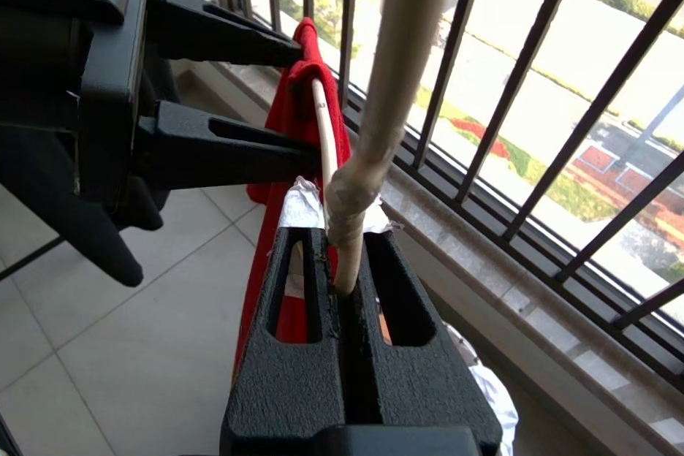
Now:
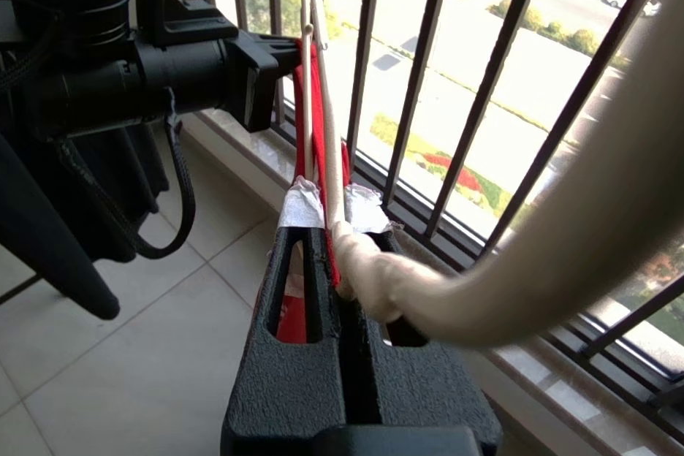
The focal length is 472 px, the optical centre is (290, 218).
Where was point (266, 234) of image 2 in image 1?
hidden
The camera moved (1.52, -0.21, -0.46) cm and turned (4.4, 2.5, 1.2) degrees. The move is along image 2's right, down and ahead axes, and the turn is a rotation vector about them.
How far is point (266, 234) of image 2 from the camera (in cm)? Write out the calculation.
Match in image 1: hidden, so can't triangulate
Estimated depth ≈ 151.2 cm
